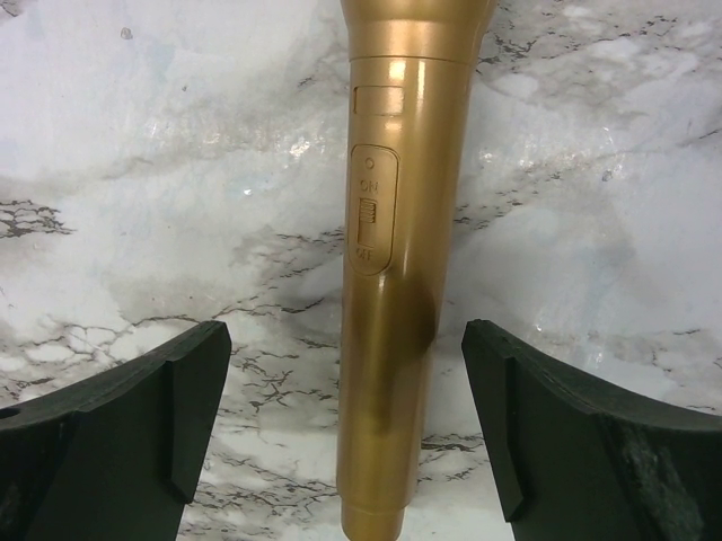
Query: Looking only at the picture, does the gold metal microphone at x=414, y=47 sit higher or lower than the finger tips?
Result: The gold metal microphone at x=414, y=47 is higher in the picture.
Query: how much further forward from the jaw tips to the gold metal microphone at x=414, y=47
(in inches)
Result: 1.3 inches more.
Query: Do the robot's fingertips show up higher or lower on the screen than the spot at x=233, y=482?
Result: The robot's fingertips are higher in the image.
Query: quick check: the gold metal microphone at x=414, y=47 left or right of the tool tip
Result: Right, as far as I can tell.
